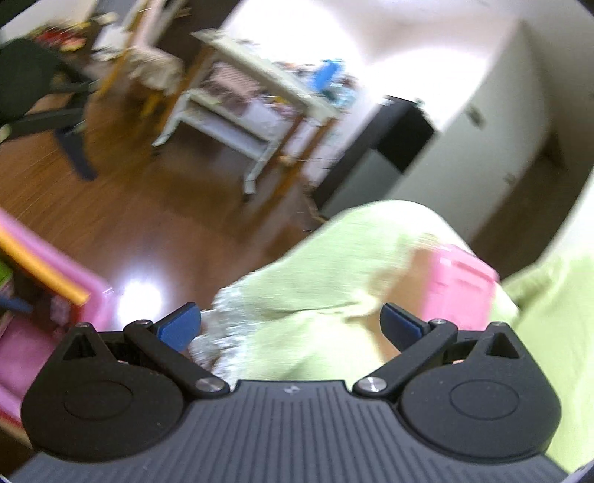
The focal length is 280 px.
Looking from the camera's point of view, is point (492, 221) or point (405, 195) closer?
point (405, 195)

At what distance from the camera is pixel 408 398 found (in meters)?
0.047

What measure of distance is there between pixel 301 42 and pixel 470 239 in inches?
105.87

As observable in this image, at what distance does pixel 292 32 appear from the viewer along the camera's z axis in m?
2.451

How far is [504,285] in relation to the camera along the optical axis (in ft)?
1.956

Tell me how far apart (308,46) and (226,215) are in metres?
2.521

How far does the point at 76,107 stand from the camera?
118 millimetres

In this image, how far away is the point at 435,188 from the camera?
1693mm

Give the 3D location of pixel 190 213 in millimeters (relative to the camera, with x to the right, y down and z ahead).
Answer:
(-414, -110, 1046)

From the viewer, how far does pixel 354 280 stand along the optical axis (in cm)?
28.5

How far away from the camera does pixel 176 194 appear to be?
3.558 feet

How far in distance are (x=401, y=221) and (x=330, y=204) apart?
1.365 metres

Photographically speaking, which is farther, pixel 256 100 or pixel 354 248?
pixel 256 100

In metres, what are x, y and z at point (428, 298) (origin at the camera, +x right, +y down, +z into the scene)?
(0.140, 0.060, 0.260)

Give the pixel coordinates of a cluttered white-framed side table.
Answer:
[259, 93]

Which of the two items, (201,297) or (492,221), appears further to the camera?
(492,221)

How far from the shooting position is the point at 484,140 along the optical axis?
1533 millimetres

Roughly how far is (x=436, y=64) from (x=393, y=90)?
48.5 cm
